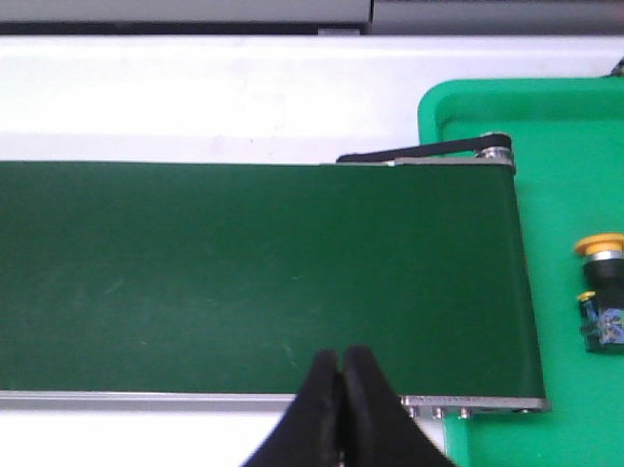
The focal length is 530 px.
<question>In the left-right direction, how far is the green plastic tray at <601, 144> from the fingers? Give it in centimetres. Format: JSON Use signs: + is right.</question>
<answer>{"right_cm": 20}</answer>
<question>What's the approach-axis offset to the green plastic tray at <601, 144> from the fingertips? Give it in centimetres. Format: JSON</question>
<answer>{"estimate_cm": 34}</answer>
